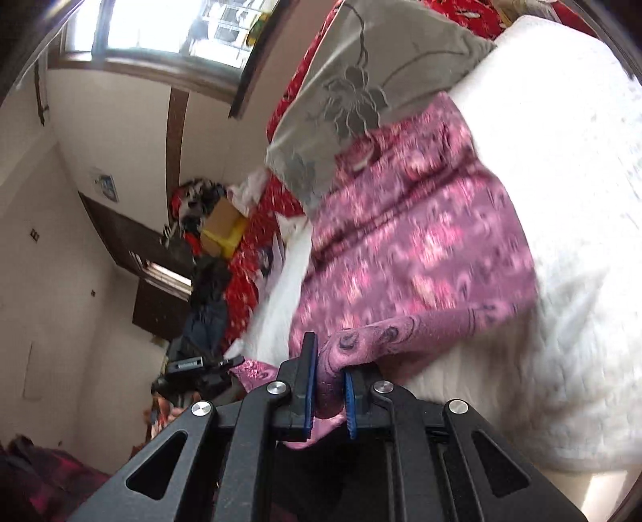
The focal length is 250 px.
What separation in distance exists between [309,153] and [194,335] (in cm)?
93.3

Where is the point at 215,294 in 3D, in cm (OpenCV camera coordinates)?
(-53.9, 10.2, 113.8)

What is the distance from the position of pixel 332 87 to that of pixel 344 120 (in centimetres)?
8.0

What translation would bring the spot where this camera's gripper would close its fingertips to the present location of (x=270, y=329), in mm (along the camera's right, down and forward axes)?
(-163, 130, 587)

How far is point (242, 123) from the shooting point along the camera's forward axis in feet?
2.952

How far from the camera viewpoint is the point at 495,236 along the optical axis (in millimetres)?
173

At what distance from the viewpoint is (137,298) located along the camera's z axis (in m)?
2.860

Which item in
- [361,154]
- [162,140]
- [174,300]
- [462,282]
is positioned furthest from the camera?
[174,300]

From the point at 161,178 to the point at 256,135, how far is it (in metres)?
0.867

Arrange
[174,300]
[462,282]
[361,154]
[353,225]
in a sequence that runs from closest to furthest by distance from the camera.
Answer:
[462,282] < [353,225] < [361,154] < [174,300]

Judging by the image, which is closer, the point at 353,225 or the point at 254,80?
the point at 353,225

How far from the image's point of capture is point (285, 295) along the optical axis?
0.707 m

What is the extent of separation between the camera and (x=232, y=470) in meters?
0.041

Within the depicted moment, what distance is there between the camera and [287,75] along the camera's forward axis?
68.0 cm

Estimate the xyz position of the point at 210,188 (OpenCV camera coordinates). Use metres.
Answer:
(-0.633, -0.476, 1.208)

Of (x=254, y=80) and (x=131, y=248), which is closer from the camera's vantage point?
(x=254, y=80)

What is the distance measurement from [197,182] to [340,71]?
1.089 m

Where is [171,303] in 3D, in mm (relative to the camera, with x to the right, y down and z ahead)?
(-2206, 425, 3075)

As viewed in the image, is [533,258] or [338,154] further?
[338,154]

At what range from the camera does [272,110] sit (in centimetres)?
82.5

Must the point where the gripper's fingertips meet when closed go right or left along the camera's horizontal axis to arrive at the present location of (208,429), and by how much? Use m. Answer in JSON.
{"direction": "left", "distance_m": 0.034}

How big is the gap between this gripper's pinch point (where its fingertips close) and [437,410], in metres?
0.073

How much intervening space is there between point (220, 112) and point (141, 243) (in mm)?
2045

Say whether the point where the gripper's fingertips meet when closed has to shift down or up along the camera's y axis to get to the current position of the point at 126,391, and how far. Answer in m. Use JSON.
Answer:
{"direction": "down", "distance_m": 1.670}

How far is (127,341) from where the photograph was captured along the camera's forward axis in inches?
104.54

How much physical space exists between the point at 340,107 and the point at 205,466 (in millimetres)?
566

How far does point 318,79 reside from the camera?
40.8 centimetres
